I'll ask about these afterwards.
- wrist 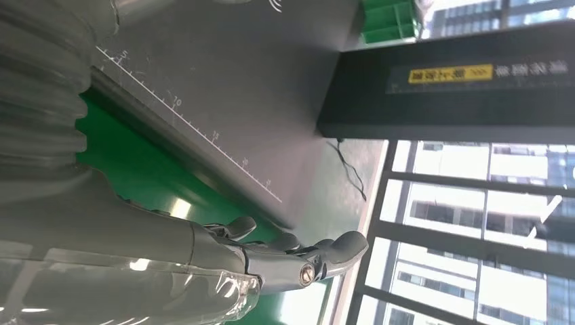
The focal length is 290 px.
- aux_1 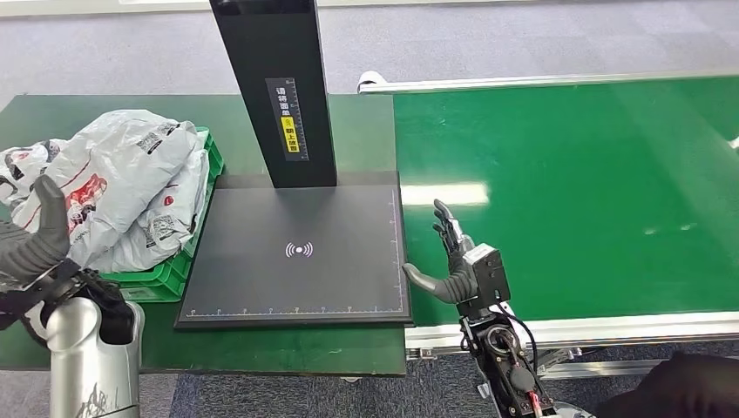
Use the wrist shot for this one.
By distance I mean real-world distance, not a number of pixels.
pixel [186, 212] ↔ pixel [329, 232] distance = 31.3 centimetres
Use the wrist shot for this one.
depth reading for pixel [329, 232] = 58.3 centimetres
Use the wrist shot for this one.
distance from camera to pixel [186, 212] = 36.4 centimetres
